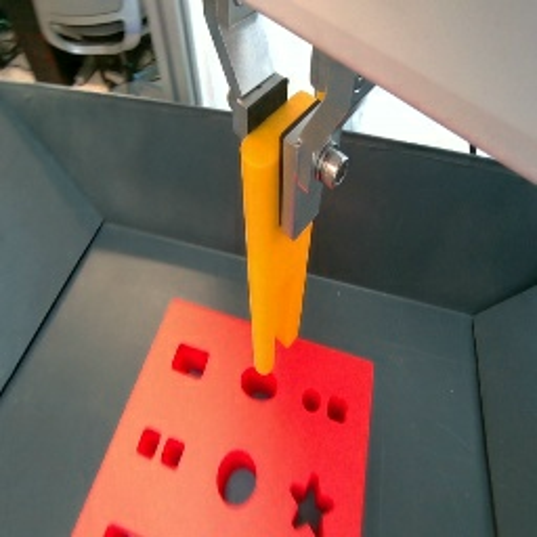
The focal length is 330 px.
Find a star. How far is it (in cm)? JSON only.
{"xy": [311, 506], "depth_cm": 30.6}
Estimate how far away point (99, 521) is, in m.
0.274
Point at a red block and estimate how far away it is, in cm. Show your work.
Position in the image: (196, 414)
Endpoints: (123, 418), (367, 436)
Size in pixels = √((367 - 123)² + (436 - 418)²) = 245 px
True size ≈ 23.3 cm
Depth = focal length · true size / size in pixels = 330 · 23.3 / 245 = 31.4 cm
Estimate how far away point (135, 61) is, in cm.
178.9
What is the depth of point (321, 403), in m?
0.317
